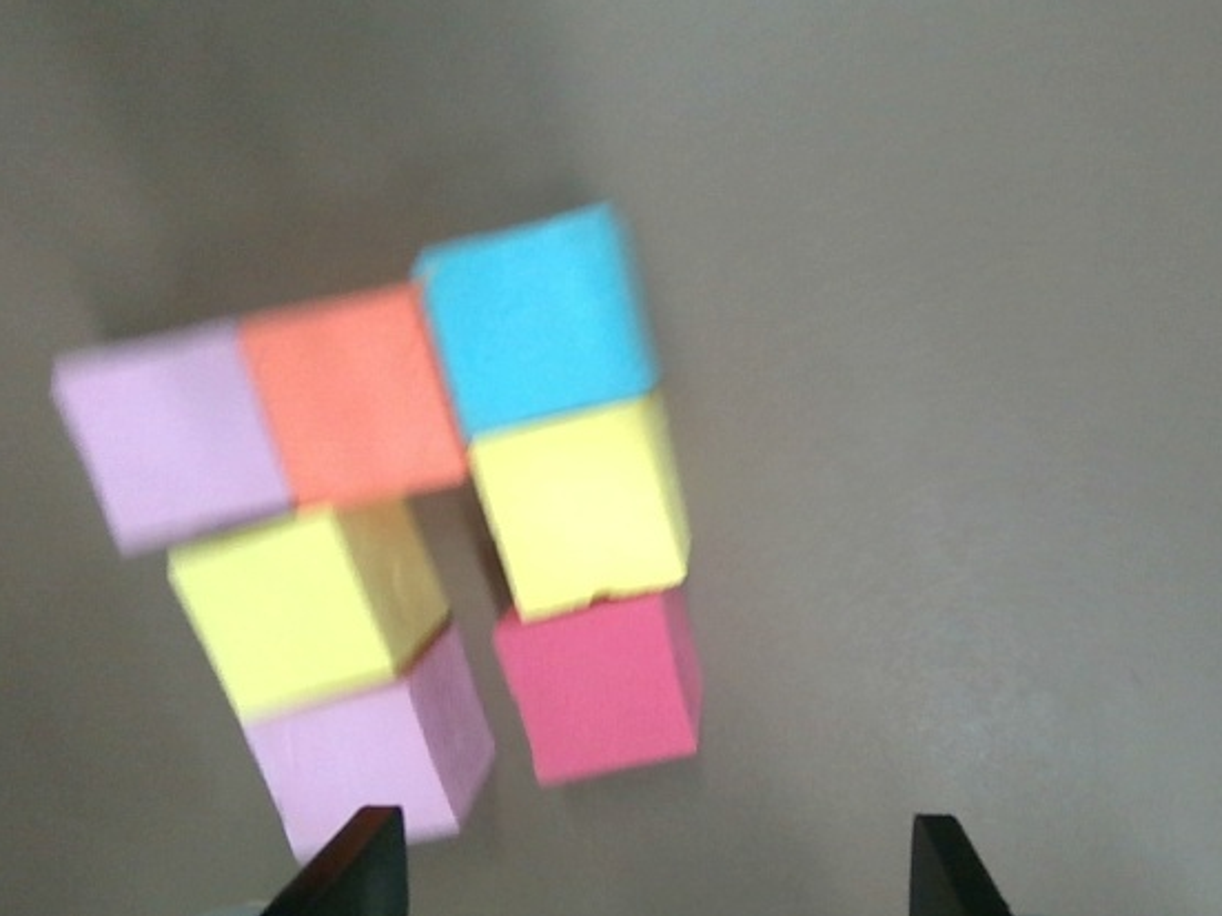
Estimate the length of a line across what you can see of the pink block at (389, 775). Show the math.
True size ≈ 5.9 cm
Opposite edges: (356, 697), (417, 842)
Size in the image = √((417 - 356)² + (842 - 697)²) = 157 px
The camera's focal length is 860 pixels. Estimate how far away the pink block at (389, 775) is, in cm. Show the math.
Distance from the camera = focal length · true size / size in the image = 860 · 5.9 / 157 = 32.3 cm
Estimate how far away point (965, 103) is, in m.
0.306
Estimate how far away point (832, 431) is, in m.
0.334
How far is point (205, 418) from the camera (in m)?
0.274
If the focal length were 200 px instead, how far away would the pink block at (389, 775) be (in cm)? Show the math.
Distance from the camera = focal length · true size / size in the image = 200 · 5.9 / 157 = 7.5 cm
